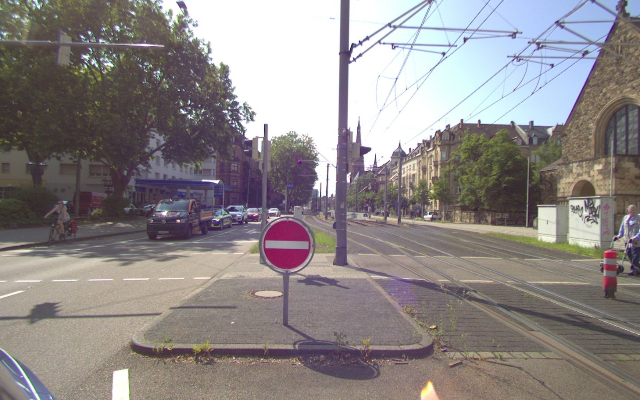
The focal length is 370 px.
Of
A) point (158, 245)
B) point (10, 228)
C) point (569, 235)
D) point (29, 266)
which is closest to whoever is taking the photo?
point (29, 266)

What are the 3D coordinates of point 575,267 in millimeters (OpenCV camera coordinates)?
(7040, 1818, 10214)

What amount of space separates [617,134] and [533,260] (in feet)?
115

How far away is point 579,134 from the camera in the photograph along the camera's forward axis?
1623 inches

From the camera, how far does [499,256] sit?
12265mm

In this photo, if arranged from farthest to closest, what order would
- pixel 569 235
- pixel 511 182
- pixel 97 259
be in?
pixel 511 182 → pixel 569 235 → pixel 97 259

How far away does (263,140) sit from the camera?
9.30 meters

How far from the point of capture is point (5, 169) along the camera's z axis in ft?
170

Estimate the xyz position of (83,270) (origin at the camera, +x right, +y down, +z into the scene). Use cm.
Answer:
(-558, 161, 860)

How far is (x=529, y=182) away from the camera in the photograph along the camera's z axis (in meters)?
49.1

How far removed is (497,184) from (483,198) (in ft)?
8.36

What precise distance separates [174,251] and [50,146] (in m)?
17.3

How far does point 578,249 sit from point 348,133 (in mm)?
11055

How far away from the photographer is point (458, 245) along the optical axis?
52.9 feet

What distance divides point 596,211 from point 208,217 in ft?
59.6

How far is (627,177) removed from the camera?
31936mm

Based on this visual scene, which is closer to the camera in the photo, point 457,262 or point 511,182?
point 457,262

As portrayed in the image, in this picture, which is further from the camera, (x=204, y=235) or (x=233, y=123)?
(x=233, y=123)

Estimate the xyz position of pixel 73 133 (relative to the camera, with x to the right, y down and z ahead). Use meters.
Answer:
(-18.72, -4.93, 27.56)

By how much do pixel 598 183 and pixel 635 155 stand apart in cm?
345

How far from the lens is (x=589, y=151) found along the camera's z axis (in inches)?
1561

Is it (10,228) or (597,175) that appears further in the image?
(597,175)

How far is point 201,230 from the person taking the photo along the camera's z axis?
788 inches
